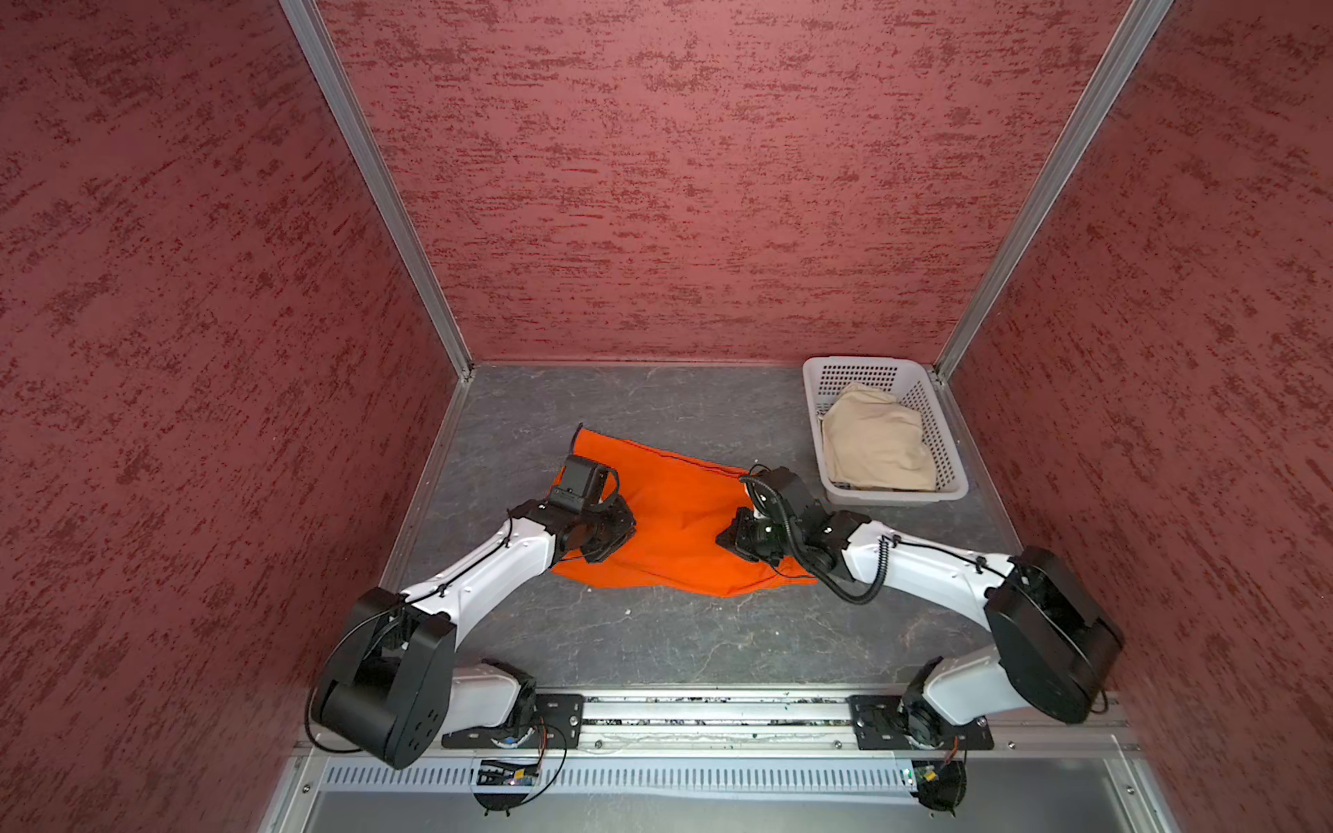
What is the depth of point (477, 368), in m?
1.255
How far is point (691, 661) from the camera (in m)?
0.813
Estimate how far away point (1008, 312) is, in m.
1.054
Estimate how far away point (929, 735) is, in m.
0.658
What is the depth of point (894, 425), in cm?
104.0
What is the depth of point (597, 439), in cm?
107.2
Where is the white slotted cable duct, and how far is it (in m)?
(441, 775), 0.714 m
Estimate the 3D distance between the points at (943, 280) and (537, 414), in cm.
94.4
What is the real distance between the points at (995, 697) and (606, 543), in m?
0.525
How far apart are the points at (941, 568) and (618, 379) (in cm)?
84.6
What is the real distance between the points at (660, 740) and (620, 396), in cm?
68.9
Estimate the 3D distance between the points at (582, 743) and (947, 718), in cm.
50.7
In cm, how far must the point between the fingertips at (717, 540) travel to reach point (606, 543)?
19.8
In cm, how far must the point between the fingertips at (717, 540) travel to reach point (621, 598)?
20.0
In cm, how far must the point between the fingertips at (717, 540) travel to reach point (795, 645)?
21.1
